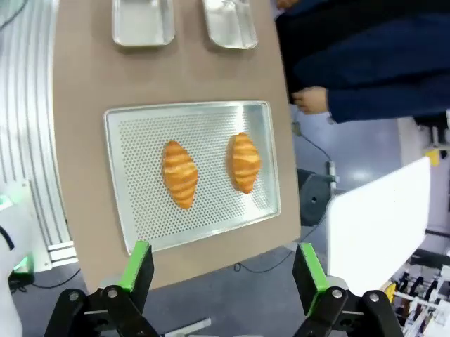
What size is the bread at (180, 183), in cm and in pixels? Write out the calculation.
Physical size ~ 12.9 cm
Edge pixels: (180, 145), (180, 206)
Size in the image = 206 - 145 = 61 px
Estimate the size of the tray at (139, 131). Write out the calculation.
Physical size ~ 31.0 cm
Edge pixels: (186, 103), (201, 238)
Size in the image = sqrt((201 - 186)**2 + (238 - 103)**2) = 136 px
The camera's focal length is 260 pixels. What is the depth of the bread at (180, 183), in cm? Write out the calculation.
Distance = focal length * physical size / size in the image = 260 * 12.9 / 61 = 55.0 cm
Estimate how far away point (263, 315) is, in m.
1.796
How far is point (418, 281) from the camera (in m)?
2.580
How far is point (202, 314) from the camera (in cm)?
154.6
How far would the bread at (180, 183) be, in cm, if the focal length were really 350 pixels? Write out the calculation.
Distance = focal length * physical size / size in the image = 350 * 12.9 / 61 = 74.0 cm
